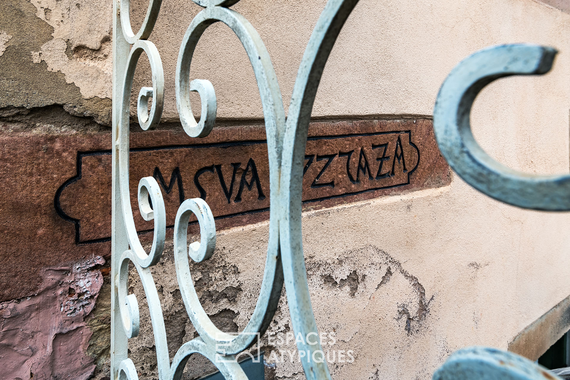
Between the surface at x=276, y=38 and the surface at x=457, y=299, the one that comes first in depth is the surface at x=276, y=38.
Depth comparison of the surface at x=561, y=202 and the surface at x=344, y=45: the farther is the surface at x=344, y=45.
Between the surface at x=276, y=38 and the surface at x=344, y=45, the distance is 19.0cm.
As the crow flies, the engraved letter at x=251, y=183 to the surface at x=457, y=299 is 80.2cm.
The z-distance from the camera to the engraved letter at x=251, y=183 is 102.7cm.
